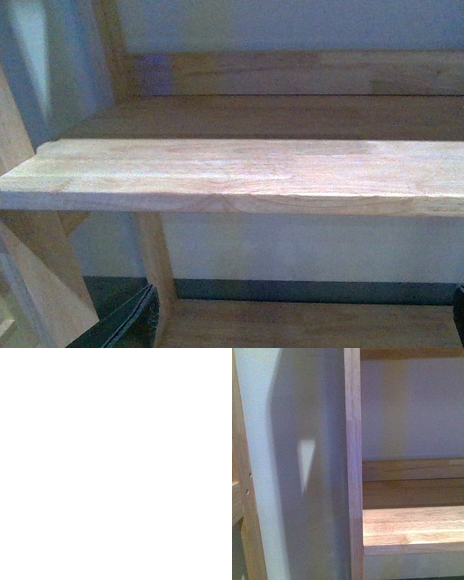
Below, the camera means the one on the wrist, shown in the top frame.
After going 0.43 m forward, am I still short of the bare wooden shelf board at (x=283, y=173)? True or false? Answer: False
